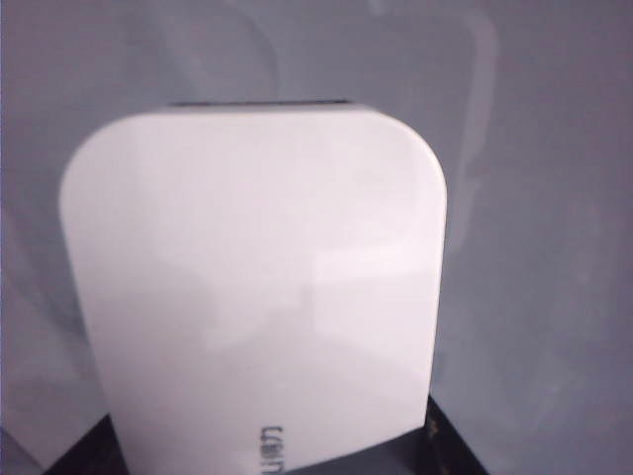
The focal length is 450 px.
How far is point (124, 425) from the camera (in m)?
0.08
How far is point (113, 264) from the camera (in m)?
0.07
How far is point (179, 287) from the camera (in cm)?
7.6
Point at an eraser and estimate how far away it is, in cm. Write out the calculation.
Location: (258, 268)
Endpoints: (77, 292), (439, 287)
Apparent size = sqrt((439 - 77)**2 + (292 - 287)**2) = 362 px
Actual size ~ 6.2 cm
Depth = focal length * actual size / apparent size = 450 * 6.2 / 362 = 7.7 cm
